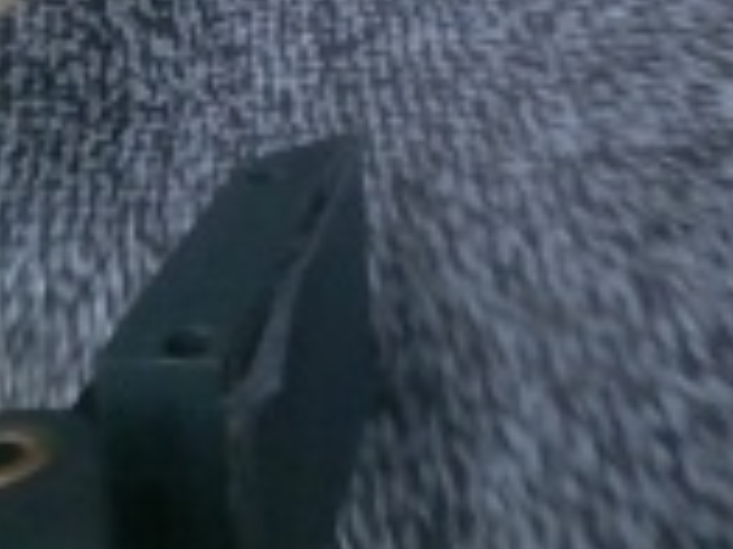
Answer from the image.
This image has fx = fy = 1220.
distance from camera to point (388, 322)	0.106 m
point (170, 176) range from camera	0.115 m
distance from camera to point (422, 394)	0.104 m
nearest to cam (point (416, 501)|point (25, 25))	point (416, 501)
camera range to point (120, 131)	0.119 m
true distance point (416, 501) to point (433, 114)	0.037 m
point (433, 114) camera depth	0.117 m
